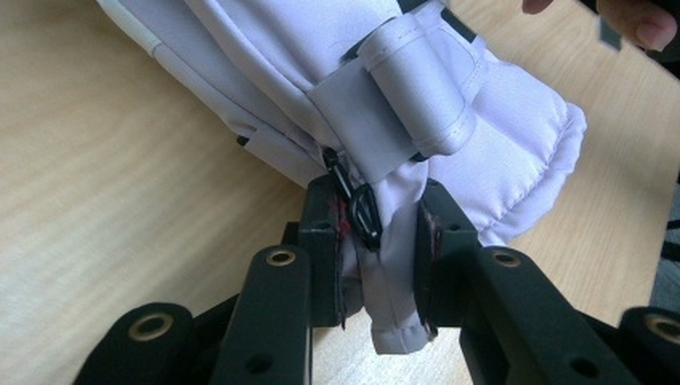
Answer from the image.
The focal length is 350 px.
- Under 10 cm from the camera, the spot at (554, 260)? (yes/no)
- no
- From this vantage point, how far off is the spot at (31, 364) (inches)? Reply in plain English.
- Relative to the camera, the spot at (31, 364) sits at a depth of 4.3 in.
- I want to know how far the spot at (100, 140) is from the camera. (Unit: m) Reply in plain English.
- The range from the camera to the spot at (100, 140) is 0.146 m.
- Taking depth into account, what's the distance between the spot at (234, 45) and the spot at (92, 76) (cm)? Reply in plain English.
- The Euclidean distance from the spot at (234, 45) to the spot at (92, 76) measures 11.2 cm.
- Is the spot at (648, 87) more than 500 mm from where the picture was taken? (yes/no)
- no
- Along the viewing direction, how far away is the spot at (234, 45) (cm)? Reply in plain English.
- The estimated depth of the spot at (234, 45) from the camera is 8.9 cm.
